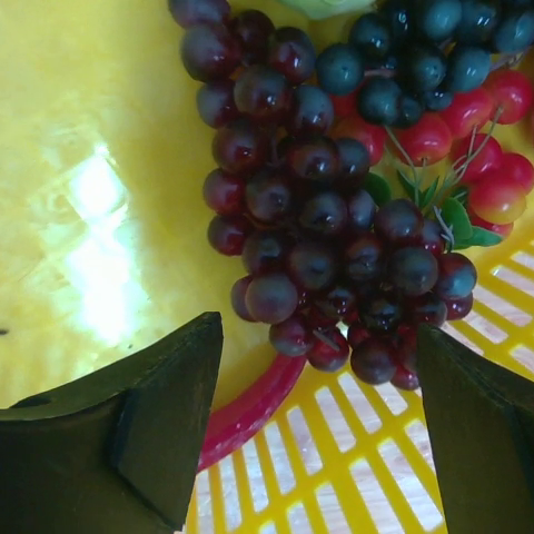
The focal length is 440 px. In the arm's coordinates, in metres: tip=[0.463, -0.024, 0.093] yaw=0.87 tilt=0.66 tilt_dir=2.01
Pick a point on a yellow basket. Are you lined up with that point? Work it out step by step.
Yellow basket: pixel (85, 260)
Going straight down, the gripper lands at: (300, 304)
Gap right in the image ≈ -0.083 m
Gap up in the image ≈ 0.008 m
Image right, in the arm's axes = (cos(yaw), sin(yaw)) = (cos(0.87), sin(0.87)) = (0.645, 0.764)
Image up, in the arm's axes = (-sin(yaw), cos(yaw)) = (-0.764, 0.645)
Move = gap right · image right + gap up · image up = -0.083 · (0.645, 0.764) + 0.008 · (-0.764, 0.645) = (-0.060, -0.058) m
New position = tip + move = (0.463, -0.024) + (-0.060, -0.058) = (0.403, -0.082) m
Length of the move = √((-0.060)² + (-0.058)²) = 0.083 m
Lined up (within 0.02 m)? 0.083 ≥ 0.02, so no
